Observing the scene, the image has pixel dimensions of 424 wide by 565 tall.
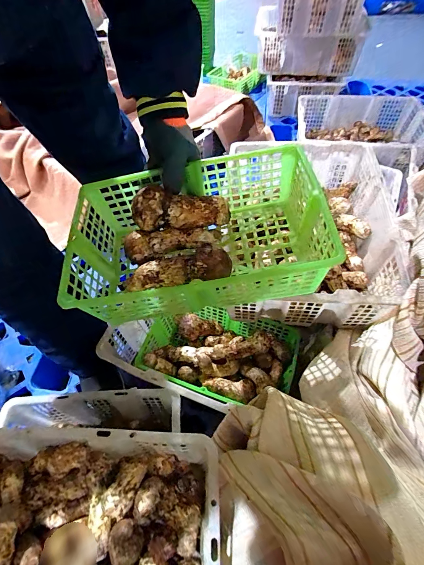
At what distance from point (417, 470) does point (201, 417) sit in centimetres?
41.7

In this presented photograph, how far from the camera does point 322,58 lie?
1.169 m

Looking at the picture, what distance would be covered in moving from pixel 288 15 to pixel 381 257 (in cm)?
104.0

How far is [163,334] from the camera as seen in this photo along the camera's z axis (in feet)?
2.466

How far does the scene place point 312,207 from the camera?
390 mm

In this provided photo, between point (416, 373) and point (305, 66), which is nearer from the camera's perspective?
point (416, 373)

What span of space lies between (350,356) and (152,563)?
443 mm

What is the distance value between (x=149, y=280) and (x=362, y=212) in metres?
0.547

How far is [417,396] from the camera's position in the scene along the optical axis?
489 mm

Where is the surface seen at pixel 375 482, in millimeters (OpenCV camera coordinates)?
(188, 231, 335)

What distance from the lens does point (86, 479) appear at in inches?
15.21

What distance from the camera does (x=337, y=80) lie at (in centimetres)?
123.6

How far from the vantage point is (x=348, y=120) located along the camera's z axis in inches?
46.89

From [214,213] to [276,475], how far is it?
356mm

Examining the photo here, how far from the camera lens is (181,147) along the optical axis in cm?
40.9

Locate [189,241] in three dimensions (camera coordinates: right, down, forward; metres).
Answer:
(-0.034, -0.062, 0.442)

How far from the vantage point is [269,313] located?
61.4 centimetres

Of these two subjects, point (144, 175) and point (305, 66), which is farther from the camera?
point (305, 66)

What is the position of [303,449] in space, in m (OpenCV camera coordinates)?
(0.114, 0.208, 0.364)

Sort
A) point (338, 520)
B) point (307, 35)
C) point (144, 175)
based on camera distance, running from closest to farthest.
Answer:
point (338, 520)
point (144, 175)
point (307, 35)

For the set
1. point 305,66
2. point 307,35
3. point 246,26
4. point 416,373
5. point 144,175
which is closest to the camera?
point 144,175

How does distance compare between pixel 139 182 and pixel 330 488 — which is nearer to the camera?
pixel 330 488

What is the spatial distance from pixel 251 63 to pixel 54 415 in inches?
70.01
